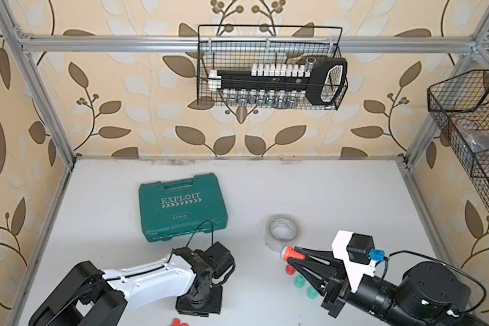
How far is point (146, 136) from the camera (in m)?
1.195
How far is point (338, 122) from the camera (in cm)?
114.3
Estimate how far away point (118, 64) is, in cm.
99.3
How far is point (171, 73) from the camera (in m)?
1.012
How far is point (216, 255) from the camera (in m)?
0.734
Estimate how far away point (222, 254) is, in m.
0.734
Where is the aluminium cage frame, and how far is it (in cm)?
(488, 44), 89.6 cm
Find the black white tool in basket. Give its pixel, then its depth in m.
(323, 82), 0.853 m
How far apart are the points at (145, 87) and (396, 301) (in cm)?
85.2
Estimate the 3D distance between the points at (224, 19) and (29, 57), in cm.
53.6
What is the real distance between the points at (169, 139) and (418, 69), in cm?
77.6
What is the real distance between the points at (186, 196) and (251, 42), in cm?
46.0
